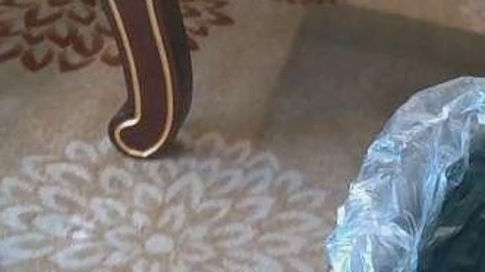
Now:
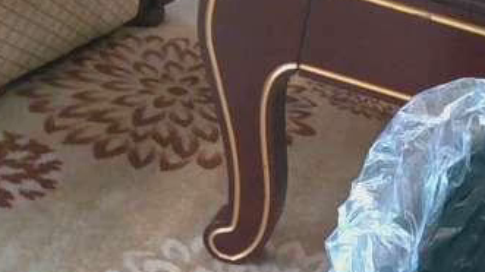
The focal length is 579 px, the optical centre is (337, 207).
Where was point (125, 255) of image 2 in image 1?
[23, 161]
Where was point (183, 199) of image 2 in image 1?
[87, 99]
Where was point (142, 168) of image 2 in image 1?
[39, 71]
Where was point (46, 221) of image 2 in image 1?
out of view
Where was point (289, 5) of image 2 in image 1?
out of view
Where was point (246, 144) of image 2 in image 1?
[134, 18]
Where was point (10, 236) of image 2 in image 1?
out of view
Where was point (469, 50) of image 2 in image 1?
out of view
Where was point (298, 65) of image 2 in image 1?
out of view
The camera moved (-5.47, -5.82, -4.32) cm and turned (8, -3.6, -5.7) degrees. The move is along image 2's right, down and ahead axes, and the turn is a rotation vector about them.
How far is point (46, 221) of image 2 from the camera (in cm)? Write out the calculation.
Match in image 1: out of view, so can't triangulate
Depth by eye ≈ 81.3 cm
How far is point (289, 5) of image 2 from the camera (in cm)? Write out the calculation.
Match in image 1: out of view, so can't triangulate
Depth by eye ≈ 60.7 cm
